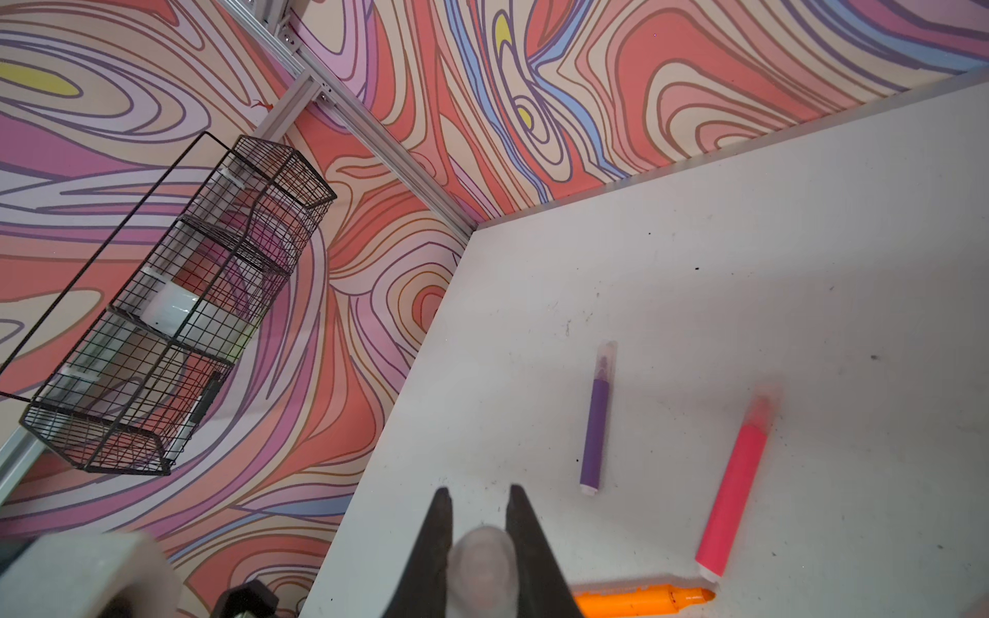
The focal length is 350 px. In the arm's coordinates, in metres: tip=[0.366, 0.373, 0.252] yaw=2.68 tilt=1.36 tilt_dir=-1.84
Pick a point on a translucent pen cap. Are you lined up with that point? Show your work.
Translucent pen cap: pixel (482, 561)
Spot straight below the gripper: (723, 613)
Gap right in the image ~ 0.016 m (as if seen from straight overhead; perspective puts the point's pixel left of the landing spot)
Gap up in the image ~ -0.017 m (as if seen from straight overhead; perspective puts the point's pixel above the landing spot)
Image right, in the arm's axes = (cos(yaw), sin(yaw)) = (cos(2.68), sin(2.68)) = (-0.895, 0.445)
Image up, in the arm's axes = (-sin(yaw), cos(yaw)) = (-0.445, -0.895)
Move = gap right * image right + gap up * image up = 0.016 * (-0.895, 0.445) + (-0.017) * (-0.445, -0.895) = (-0.007, 0.022) m
Target = tip + move = (0.366, 0.373) + (-0.007, 0.022) = (0.359, 0.395) m
Distance to move = sqrt((-0.007)**2 + 0.022**2) = 0.023 m
Lined up (within 0.02 m)? 0.023 >= 0.02, so no
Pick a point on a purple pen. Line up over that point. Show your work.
Purple pen: pixel (597, 427)
Spot straight below the gripper: (723, 613)
Gap right in the image ~ -0.042 m
Gap up in the image ~ 0.129 m
Image right, in the arm's axes = (cos(yaw), sin(yaw)) = (cos(2.68), sin(2.68)) = (-0.895, 0.445)
Image up, in the arm's axes = (-sin(yaw), cos(yaw)) = (-0.445, -0.895)
Move = gap right * image right + gap up * image up = -0.042 * (-0.895, 0.445) + 0.129 * (-0.445, -0.895) = (-0.020, -0.134) m
Target = tip + move = (0.366, 0.373) + (-0.020, -0.134) = (0.346, 0.239) m
Distance to move = sqrt((-0.020)**2 + (-0.134)**2) = 0.135 m
Lined up before moving (within 0.02 m)? 0.135 >= 0.02, so no
